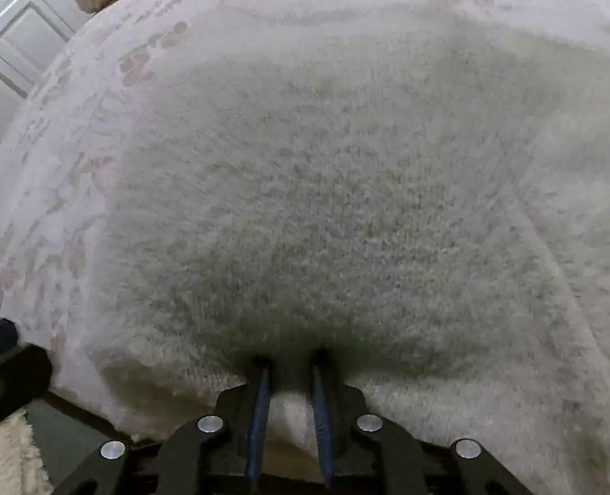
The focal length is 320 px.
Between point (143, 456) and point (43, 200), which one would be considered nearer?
point (143, 456)

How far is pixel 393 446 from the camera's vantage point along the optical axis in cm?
6.3

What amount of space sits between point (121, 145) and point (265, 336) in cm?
22.9

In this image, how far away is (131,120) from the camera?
25.5 centimetres

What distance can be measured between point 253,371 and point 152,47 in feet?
1.336

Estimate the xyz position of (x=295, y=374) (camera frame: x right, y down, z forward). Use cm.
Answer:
(-0.3, 4.6, 11.1)

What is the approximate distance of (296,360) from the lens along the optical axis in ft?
0.369

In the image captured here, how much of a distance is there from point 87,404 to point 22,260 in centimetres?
17.6

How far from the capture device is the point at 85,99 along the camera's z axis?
32.1 centimetres

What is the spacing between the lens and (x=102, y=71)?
34.5 centimetres

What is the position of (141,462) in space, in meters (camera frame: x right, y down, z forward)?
(-0.040, 0.052, 0.059)

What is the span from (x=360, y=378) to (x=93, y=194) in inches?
9.71

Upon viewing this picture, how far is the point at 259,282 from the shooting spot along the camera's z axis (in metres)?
0.120

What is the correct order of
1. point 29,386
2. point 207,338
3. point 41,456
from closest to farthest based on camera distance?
1. point 29,386
2. point 207,338
3. point 41,456

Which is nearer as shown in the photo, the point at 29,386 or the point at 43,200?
the point at 29,386

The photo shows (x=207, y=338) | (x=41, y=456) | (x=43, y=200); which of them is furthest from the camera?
(x=43, y=200)

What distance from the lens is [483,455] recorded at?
0.190 ft

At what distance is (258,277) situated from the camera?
0.121 m

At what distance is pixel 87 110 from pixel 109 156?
138mm

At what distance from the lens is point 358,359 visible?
4.31 inches

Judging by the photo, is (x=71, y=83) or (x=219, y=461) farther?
(x=71, y=83)

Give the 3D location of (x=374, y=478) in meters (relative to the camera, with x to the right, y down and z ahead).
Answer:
(0.016, 0.051, 0.058)

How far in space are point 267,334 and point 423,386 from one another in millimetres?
61
